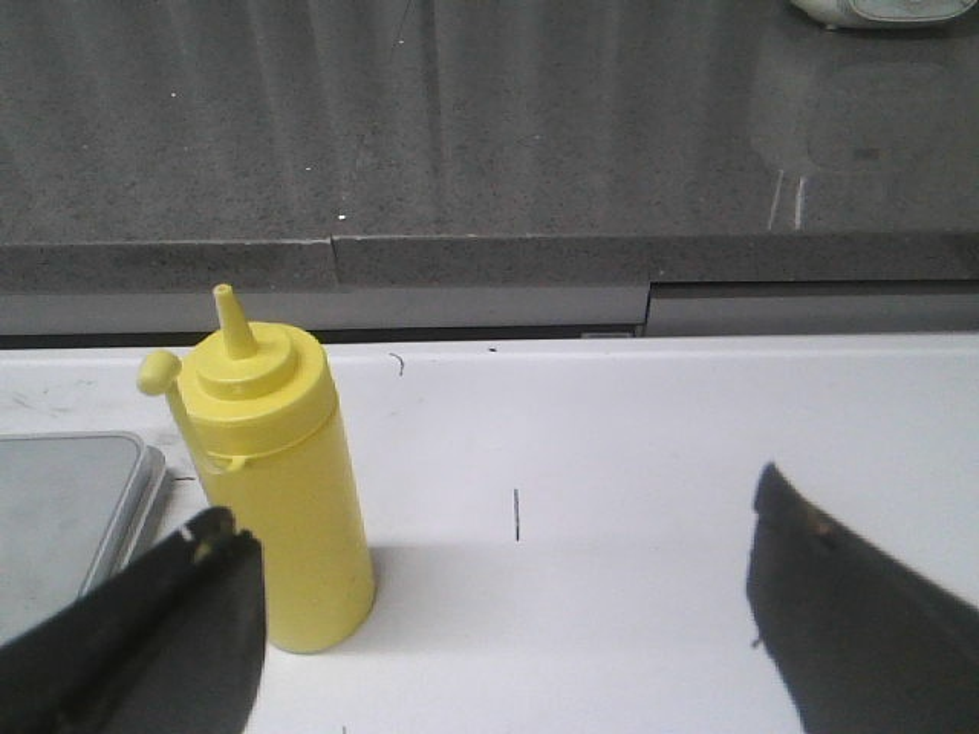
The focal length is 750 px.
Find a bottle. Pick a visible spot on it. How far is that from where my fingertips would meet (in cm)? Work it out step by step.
Where the fingertips would meet: at (504, 556), depth ≈ 11.7 cm
Bottle: at (253, 401), depth ≈ 28.2 cm
Ahead = object depth − fingertip depth = 28.2 − 11.7 = 16.5 cm
Right of the fingertips ≈ -8.9 cm
Down from the fingertips ≈ -1.3 cm
Distance = √(ahead² + right² + down²) = √(16.5² + (-8.9)² + (-1.3)²) = 18.8 cm
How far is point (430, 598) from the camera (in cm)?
40.0
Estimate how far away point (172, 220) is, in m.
0.534
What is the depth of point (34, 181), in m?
0.586
